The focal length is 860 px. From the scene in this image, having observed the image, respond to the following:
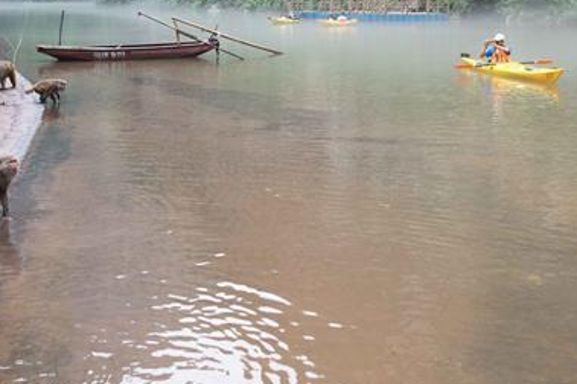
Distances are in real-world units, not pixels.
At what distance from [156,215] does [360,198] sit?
221 cm

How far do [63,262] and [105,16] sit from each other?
5768 cm

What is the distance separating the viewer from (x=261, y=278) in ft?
23.3

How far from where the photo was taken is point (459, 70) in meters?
21.4

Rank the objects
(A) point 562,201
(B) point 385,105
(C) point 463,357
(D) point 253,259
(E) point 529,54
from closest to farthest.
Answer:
1. (C) point 463,357
2. (D) point 253,259
3. (A) point 562,201
4. (B) point 385,105
5. (E) point 529,54

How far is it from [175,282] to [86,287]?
0.70 meters

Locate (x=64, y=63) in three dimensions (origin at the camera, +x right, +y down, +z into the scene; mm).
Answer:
(-6370, -3680, 24372)

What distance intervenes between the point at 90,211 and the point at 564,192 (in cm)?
517

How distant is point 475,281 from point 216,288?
2072mm

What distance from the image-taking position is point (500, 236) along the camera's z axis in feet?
26.2

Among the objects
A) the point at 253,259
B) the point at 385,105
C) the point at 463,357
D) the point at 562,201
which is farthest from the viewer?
the point at 385,105

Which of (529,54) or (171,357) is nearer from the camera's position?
(171,357)

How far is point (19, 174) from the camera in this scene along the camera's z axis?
10866 millimetres

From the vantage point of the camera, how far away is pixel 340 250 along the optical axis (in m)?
7.71

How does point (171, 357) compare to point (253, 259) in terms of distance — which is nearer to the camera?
point (171, 357)

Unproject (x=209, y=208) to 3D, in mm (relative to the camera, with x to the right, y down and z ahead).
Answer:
(-838, 163, 9145)

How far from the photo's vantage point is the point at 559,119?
14.1 m

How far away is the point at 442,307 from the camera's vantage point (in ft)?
21.0

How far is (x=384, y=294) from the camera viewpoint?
6.67 metres

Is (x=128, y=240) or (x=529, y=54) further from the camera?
(x=529, y=54)

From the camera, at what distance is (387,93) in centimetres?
1772

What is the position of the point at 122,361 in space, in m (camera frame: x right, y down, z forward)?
(-1.07, 1.09, 5.62)

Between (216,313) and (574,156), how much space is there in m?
6.73
